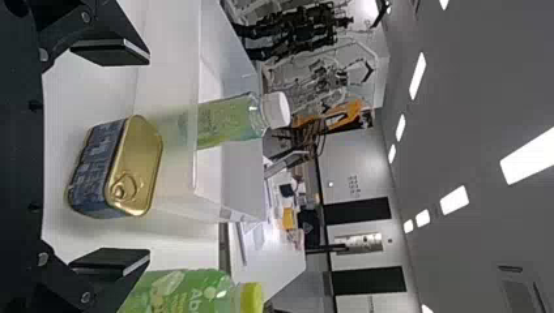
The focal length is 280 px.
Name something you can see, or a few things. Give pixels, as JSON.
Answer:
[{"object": "tin", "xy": [136, 167]}]

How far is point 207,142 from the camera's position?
32.0cm
